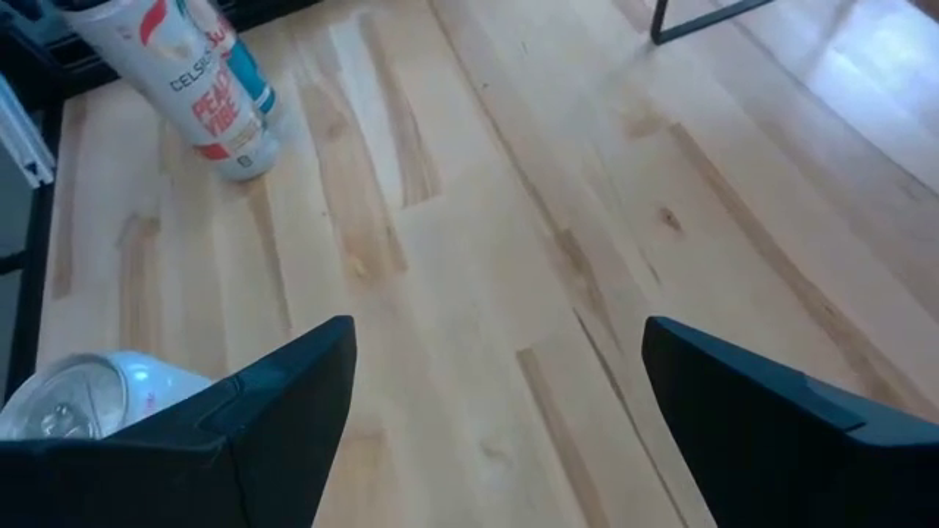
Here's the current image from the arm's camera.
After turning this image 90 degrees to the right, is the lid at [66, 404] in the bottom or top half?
top
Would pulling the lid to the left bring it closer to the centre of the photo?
no
